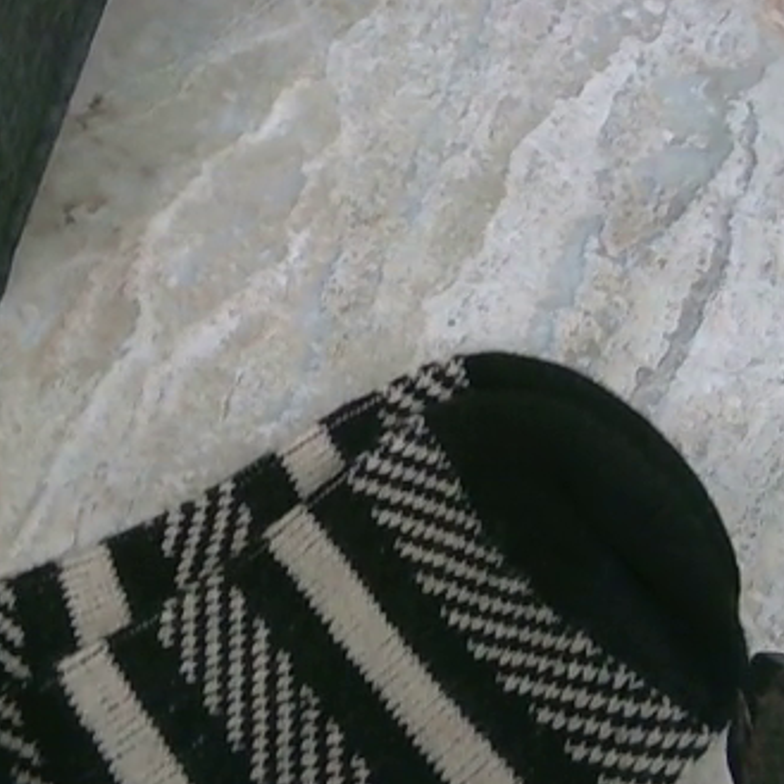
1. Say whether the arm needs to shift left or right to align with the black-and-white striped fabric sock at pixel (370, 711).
Right.
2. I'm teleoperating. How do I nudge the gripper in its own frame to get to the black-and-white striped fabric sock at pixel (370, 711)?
1.7 centimetres right / 5.5 centimetres down / 5.3 centimetres forward.
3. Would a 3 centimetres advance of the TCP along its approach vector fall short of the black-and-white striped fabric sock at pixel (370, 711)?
Yep.
